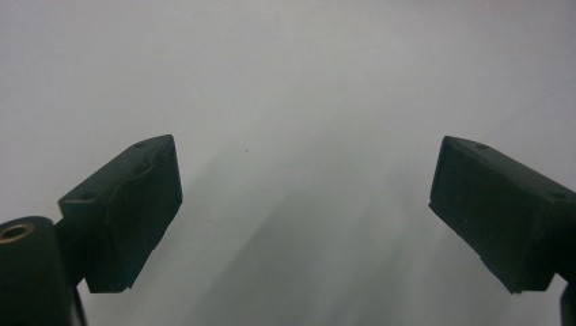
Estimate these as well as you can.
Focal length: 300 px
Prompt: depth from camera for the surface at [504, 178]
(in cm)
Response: 6.8 cm.

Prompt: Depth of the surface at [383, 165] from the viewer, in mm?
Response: 133 mm.

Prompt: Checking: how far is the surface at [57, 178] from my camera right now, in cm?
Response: 14.5 cm.

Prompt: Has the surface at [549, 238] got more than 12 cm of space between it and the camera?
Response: No.

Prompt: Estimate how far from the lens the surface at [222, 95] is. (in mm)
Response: 163 mm.

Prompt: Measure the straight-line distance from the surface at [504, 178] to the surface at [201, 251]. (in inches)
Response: 4.2 in.

